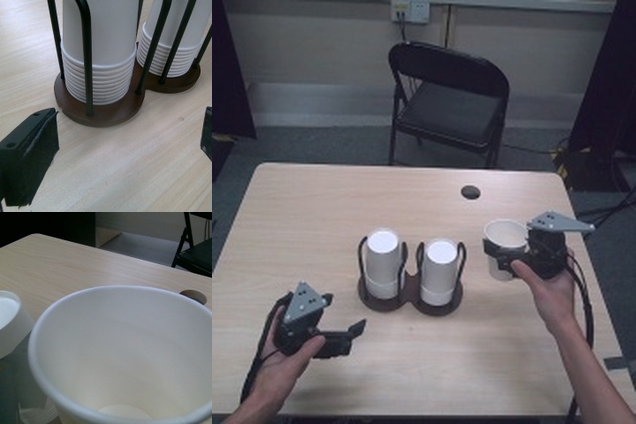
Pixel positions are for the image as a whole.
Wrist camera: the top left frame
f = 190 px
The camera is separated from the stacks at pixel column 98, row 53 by 0.161 m.
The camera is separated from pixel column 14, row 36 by 0.303 m.
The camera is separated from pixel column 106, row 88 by 0.191 m.
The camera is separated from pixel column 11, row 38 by 0.299 m.
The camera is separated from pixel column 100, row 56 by 0.163 m.
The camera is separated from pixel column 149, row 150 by 0.191 m.
